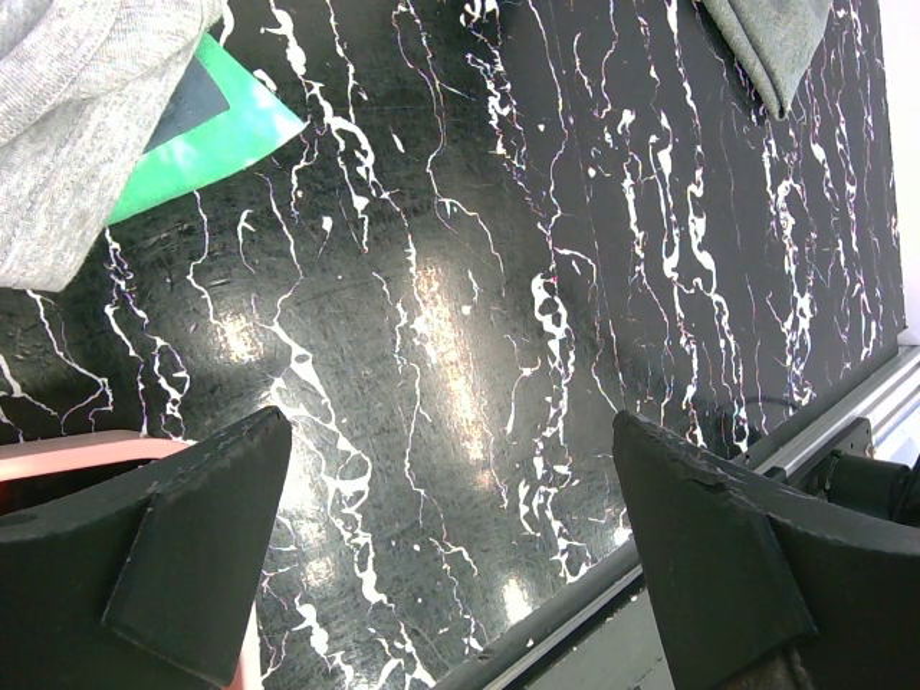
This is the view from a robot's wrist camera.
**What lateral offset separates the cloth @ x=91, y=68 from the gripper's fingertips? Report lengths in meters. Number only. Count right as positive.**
-0.111

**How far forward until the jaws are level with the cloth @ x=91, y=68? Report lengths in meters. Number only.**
0.090

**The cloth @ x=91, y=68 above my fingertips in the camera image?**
yes

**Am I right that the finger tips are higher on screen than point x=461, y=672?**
yes

